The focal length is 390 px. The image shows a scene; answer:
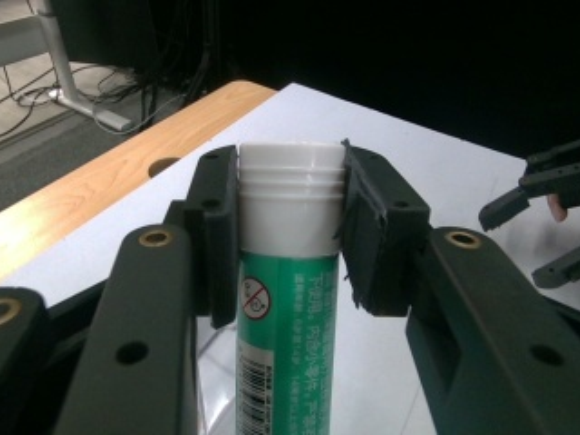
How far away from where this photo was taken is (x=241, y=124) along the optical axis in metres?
0.486

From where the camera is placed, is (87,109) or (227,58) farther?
(87,109)

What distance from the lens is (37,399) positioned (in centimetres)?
6.0

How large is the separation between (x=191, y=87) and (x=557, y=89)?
1.135 metres

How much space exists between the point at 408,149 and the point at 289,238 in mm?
424

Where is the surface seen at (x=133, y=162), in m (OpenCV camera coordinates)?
(-0.182, -0.064, 0.442)

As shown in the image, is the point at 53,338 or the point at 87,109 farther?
the point at 87,109

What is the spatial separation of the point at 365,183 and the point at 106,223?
1.017 ft

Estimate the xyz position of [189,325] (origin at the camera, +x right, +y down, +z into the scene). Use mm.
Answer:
(-16, 17, 59)

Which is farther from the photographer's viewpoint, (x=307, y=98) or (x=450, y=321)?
(x=307, y=98)

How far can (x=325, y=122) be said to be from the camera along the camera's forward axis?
0.513 m

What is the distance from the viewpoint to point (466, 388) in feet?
0.208

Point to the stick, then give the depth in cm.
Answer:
(289, 299), 9.5 cm

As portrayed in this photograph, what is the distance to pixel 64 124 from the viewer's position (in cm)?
153.2

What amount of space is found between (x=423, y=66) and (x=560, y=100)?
12.40 inches

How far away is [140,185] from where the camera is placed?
41.4cm

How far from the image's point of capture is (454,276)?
71 mm

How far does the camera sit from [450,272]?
7.2 cm
